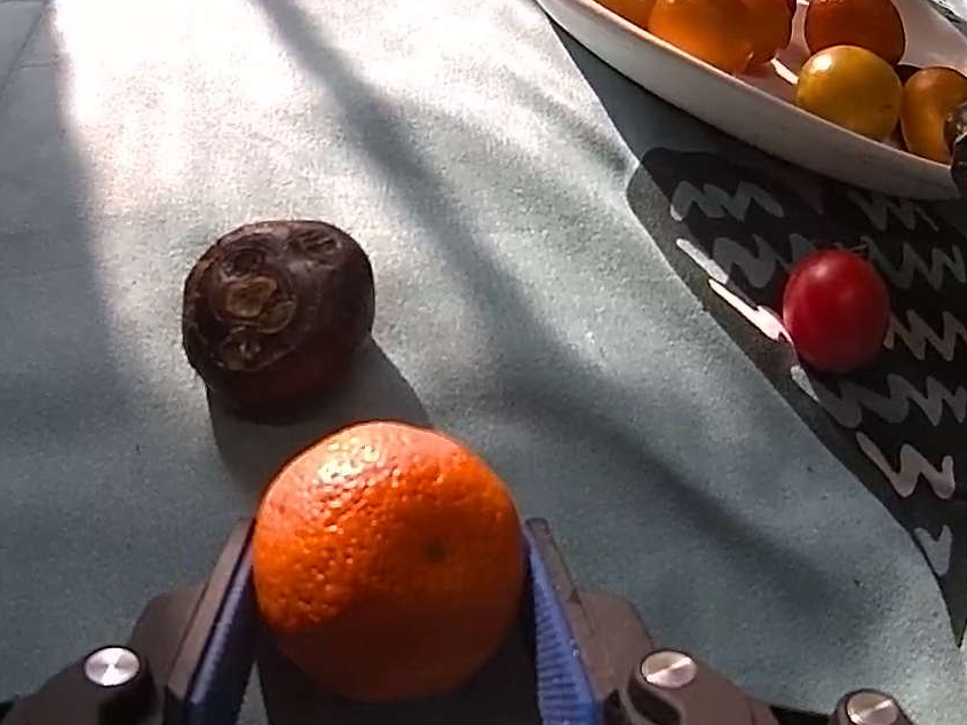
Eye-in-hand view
<question>If the orange mandarin at pixel 388,558 and the red fruit at pixel 833,309 traded places, would the red fruit at pixel 833,309 then be on the left or right of the orange mandarin at pixel 388,558 in the photo?
A) left
B) right</question>
<answer>A</answer>
<question>Which is horizontally closer to the right edge of the image, the red fruit at pixel 833,309 or the orange mandarin at pixel 388,558?
A) the orange mandarin
B) the red fruit</question>
<answer>B</answer>
<question>Tearing strips off a print of this image starting at its bottom, which of the dark brown fruit at pixel 272,315 or the orange mandarin at pixel 388,558 is torn away first?
A) the dark brown fruit
B) the orange mandarin</question>
<answer>B</answer>
